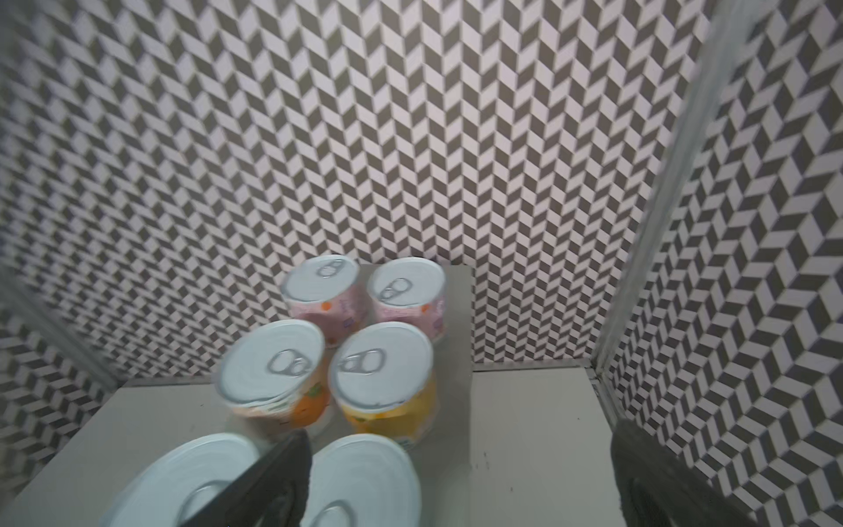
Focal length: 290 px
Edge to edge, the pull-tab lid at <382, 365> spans 75 mm.
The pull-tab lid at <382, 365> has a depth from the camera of 217 mm.
